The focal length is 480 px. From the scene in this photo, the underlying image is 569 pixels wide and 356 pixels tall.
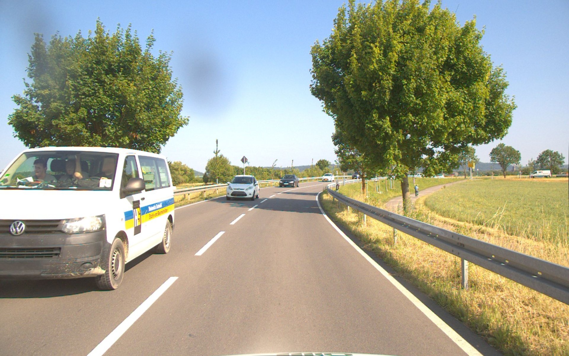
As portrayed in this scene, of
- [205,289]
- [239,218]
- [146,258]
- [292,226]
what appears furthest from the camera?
[239,218]

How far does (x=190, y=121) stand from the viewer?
78.2ft

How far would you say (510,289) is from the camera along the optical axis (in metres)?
6.18

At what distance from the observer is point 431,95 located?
56.4 feet

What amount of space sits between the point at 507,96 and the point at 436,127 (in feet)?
15.3

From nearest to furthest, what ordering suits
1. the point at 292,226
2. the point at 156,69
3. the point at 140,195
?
the point at 140,195 < the point at 292,226 < the point at 156,69

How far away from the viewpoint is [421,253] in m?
9.16

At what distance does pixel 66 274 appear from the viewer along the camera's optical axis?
714cm

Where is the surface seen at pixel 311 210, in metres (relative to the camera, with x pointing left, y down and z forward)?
(-1.01, 1.50, 21.42)

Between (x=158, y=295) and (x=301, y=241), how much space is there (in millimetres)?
5524

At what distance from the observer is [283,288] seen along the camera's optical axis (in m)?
6.60

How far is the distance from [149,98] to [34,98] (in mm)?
4752

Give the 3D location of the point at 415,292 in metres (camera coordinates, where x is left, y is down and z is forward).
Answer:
(-1.71, 1.50, 6.45)

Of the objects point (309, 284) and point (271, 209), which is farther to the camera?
point (271, 209)

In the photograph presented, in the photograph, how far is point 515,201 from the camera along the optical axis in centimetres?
4421

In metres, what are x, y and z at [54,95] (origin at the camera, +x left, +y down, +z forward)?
(9.96, -3.22, 20.36)

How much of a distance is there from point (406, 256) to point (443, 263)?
974 millimetres

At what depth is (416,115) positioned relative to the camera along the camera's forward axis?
18.8m

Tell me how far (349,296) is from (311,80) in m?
17.9

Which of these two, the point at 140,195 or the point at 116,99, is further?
the point at 116,99

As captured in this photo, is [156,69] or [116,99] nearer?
[116,99]

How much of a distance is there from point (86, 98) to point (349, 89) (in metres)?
11.9

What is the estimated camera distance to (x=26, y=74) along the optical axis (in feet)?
68.8
